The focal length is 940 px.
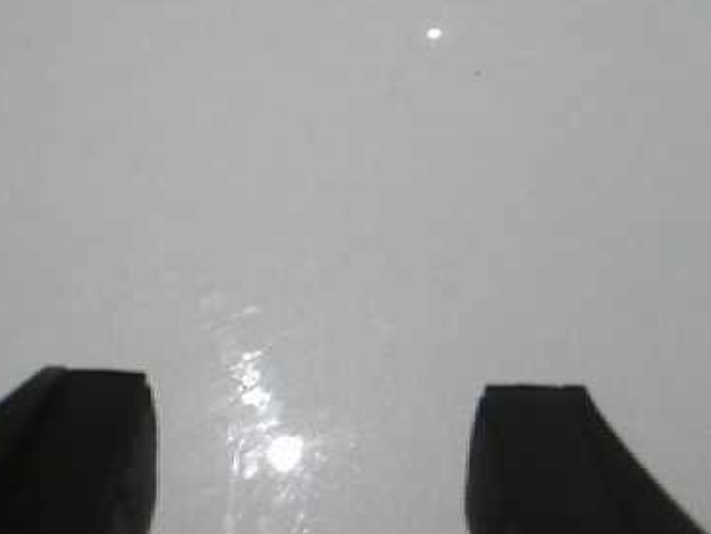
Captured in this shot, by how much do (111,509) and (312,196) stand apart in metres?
0.432

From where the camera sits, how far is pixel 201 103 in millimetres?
573

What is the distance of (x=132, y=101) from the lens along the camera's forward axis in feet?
1.896

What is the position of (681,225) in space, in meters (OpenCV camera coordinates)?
(0.166, -0.022, 0.492)

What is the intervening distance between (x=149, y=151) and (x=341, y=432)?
21.8 cm

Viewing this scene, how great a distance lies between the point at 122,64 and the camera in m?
0.602

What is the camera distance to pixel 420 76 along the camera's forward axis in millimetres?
580

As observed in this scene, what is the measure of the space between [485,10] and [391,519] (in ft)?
1.171

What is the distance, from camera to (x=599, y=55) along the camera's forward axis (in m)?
0.583

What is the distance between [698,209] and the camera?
49.8cm

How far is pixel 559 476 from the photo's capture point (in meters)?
0.096

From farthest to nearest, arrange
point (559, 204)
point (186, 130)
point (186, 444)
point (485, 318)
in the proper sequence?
point (186, 130) > point (559, 204) > point (485, 318) > point (186, 444)

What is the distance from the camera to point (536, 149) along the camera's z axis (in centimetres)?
53.3

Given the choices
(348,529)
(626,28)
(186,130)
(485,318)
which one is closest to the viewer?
(348,529)

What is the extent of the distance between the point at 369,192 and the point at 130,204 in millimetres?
134

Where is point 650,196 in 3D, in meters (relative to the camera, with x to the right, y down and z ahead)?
(0.155, -0.037, 0.506)

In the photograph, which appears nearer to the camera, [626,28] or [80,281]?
[80,281]

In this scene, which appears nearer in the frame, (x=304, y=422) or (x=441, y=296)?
(x=304, y=422)

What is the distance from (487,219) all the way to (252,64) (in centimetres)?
19.4

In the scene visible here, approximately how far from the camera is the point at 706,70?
56.8cm

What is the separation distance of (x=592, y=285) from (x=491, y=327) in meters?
0.056

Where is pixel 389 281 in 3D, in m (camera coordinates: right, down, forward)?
(0.017, 0.007, 0.478)

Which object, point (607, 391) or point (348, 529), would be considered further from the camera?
point (607, 391)
